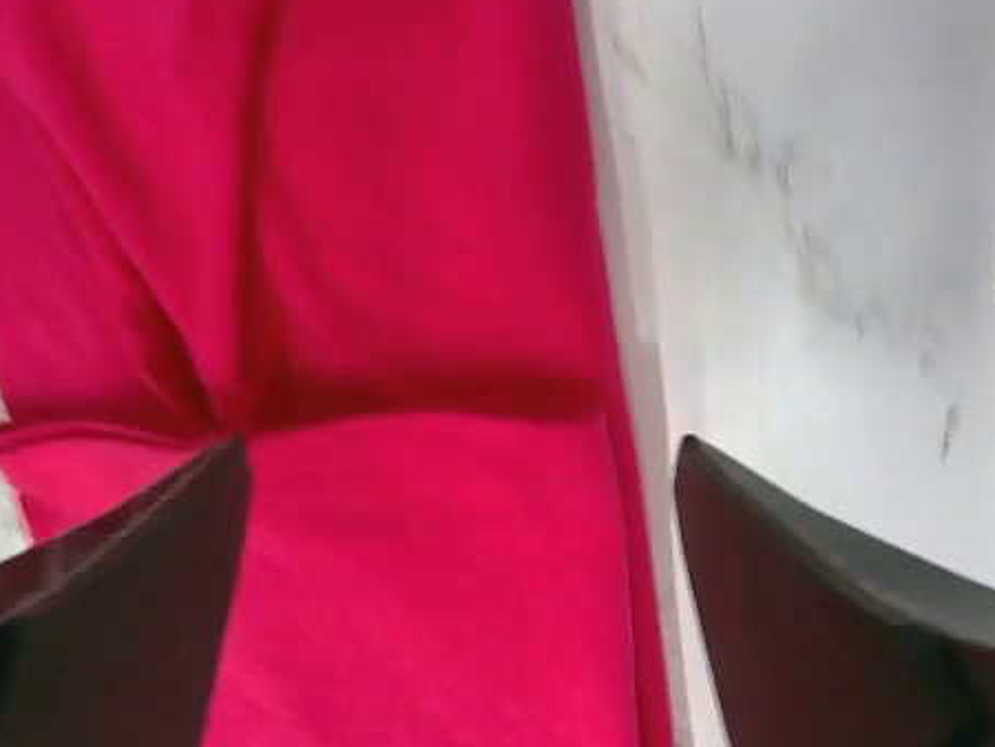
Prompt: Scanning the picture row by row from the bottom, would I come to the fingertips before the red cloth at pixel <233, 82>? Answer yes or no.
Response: Yes.

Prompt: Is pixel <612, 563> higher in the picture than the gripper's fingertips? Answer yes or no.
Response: No.

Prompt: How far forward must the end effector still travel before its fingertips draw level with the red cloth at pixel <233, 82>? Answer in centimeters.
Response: 10.7 cm.

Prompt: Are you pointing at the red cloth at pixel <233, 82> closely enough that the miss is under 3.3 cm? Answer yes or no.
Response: No.

